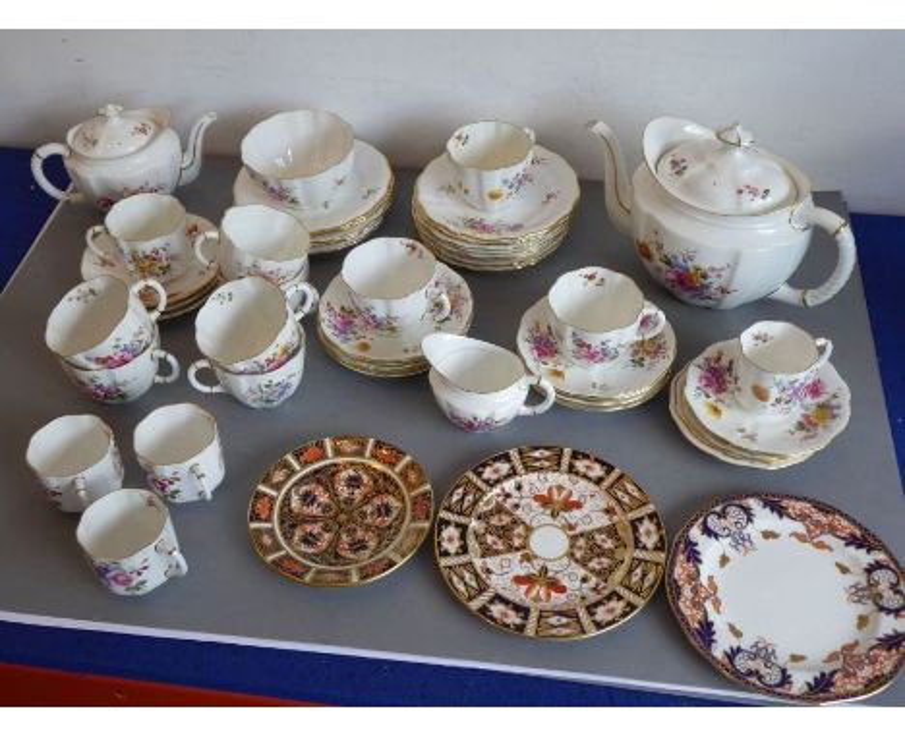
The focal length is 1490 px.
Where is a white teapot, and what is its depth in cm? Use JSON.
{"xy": [720, 215], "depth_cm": 132.7}
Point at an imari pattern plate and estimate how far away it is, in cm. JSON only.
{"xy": [550, 543], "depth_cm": 127.2}
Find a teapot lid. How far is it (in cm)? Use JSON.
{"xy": [726, 172], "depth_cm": 133.2}
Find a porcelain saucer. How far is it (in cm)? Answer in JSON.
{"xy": [762, 425], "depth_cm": 131.6}
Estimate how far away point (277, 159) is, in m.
1.542
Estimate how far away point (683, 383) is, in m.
1.351
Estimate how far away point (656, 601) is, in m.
1.235
